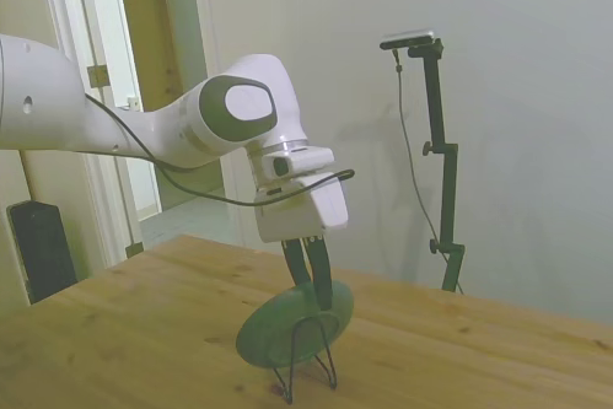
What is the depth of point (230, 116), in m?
0.567
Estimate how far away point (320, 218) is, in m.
0.567
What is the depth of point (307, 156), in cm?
58.8
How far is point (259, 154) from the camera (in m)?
0.638
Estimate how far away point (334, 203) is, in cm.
57.4
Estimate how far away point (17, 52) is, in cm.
43.4
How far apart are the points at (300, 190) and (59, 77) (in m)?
0.306
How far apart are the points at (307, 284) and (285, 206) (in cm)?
11.9
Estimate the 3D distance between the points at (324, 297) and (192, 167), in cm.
25.0
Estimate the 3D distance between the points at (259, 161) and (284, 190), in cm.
5.1
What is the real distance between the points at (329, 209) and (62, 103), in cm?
31.3
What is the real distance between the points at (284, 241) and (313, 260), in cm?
7.7
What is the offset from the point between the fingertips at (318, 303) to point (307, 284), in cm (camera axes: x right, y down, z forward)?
-1.2, -2.1, 2.7
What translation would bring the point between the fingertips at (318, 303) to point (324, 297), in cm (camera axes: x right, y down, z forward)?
0.3, -1.6, -3.4
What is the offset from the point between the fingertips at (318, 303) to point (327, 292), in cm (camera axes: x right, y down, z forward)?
0.7, -2.2, -3.2
